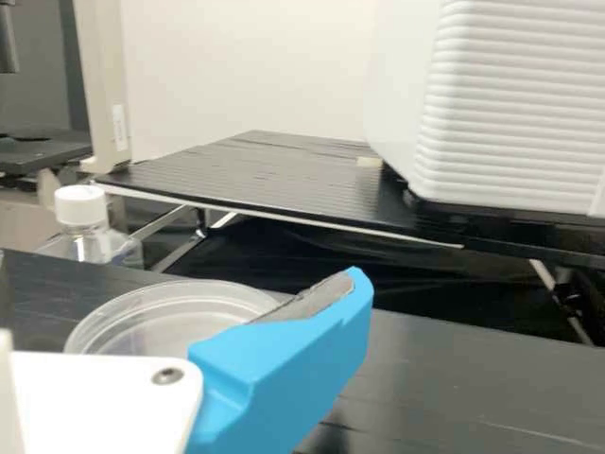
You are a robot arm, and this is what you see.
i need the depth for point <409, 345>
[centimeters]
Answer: approx. 22.1 cm
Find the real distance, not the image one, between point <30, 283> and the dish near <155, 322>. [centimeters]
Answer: approx. 9.9 cm
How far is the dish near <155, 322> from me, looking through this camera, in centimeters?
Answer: approx. 20.4 cm
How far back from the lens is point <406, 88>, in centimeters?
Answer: approx. 40.3 cm
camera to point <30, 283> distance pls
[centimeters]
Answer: approx. 24.9 cm
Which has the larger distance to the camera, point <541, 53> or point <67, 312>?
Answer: point <541, 53>
